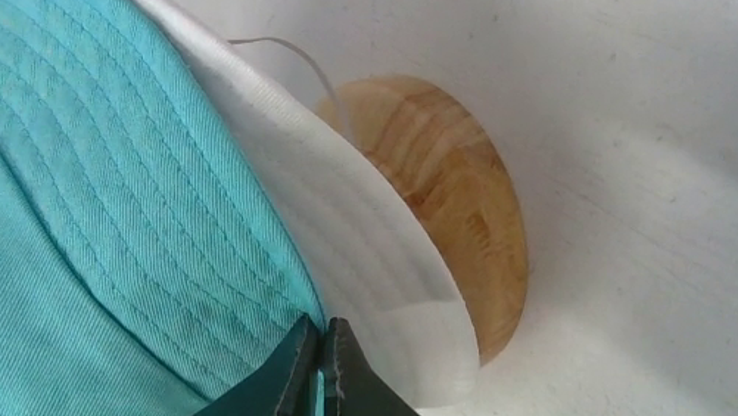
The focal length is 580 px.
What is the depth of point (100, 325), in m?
0.172
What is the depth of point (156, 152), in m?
0.164
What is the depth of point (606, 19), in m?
0.180
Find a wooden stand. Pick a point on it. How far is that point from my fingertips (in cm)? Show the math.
Where the fingertips would meet: at (323, 328), depth ≈ 14.9 cm
Wooden stand: at (411, 129), depth ≈ 24.0 cm
Forward = object depth − fingertip depth = 24.0 − 14.9 = 9.1 cm
Right of the fingertips ≈ 3.3 cm
Down from the fingertips ≈ -7.3 cm
Straight-line distance = √(forward² + right² + down²) = √(9.1² + 3.3² + (-7.3)²) = 12.1 cm
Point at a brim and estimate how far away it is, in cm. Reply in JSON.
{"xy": [382, 276], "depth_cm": 17.2}
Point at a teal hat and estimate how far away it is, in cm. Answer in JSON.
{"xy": [90, 266], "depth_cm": 17.3}
